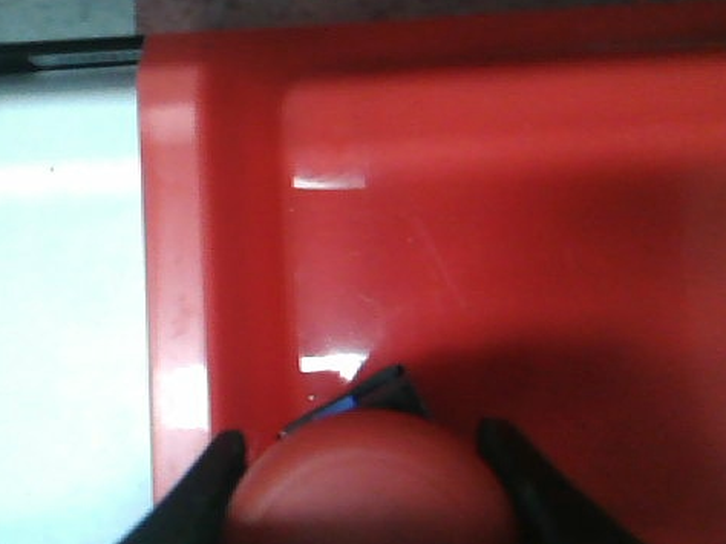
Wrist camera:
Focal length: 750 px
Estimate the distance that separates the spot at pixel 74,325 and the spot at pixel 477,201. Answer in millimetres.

Somewhere around 100 mm.

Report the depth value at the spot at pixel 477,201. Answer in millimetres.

The spot at pixel 477,201 sits about 176 mm away.

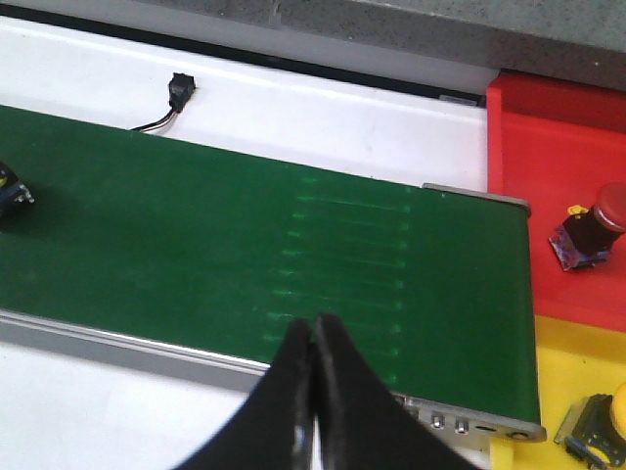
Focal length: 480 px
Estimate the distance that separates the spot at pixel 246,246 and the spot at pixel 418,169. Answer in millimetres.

Somewhere around 204 mm.

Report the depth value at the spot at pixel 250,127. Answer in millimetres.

The spot at pixel 250,127 sits about 462 mm away.

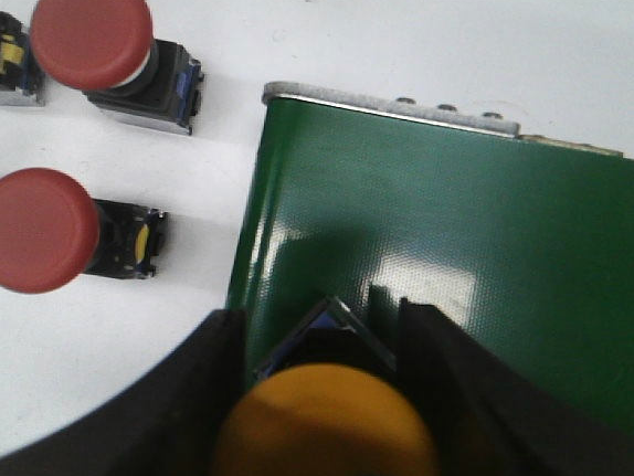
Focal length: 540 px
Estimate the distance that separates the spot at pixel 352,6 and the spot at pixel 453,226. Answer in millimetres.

Somewhere around 130 mm.

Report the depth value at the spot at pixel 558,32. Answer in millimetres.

The spot at pixel 558,32 sits about 239 mm away.

